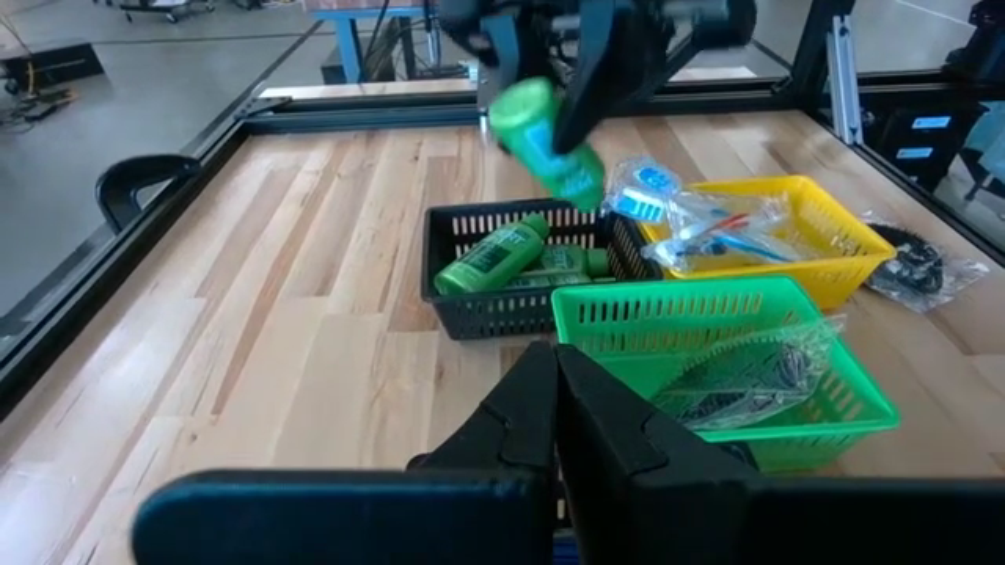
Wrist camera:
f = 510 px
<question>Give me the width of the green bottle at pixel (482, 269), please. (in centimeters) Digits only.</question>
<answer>3.5</answer>
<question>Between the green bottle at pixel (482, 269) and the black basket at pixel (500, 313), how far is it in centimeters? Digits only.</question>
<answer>3.2</answer>
